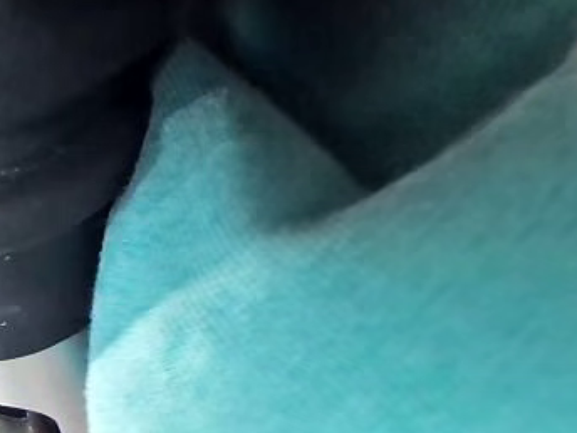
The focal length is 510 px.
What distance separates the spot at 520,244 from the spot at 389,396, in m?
0.018 meters.
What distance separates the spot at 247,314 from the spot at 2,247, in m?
0.027 meters.
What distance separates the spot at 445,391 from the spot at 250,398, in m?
0.018 meters.
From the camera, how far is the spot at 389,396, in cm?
4.6 centimeters.
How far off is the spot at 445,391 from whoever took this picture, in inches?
1.8 inches.
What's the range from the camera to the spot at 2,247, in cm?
5.0 centimeters.
